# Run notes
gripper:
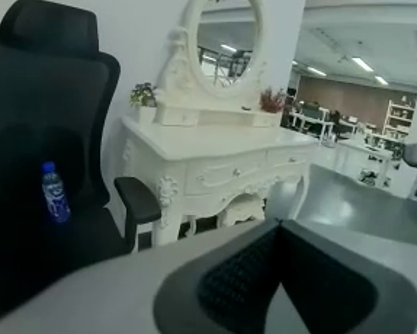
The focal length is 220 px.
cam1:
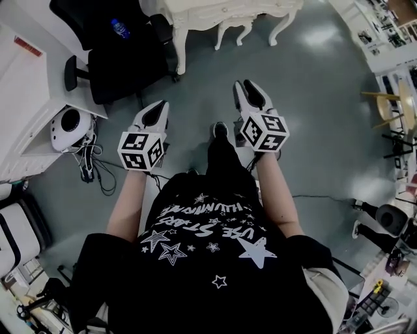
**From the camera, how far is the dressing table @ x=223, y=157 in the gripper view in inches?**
29.9 inches

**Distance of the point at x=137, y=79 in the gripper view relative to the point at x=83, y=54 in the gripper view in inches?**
10.8 inches

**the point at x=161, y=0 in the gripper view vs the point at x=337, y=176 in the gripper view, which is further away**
The point at x=337, y=176 in the gripper view

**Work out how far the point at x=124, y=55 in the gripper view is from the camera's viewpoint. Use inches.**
34.5 inches

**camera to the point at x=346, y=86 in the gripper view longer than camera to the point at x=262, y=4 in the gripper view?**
Yes

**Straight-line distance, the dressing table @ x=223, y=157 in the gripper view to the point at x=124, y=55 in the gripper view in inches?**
24.1 inches

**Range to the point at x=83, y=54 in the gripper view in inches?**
28.1 inches

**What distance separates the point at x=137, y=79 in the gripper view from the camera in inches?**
37.4 inches

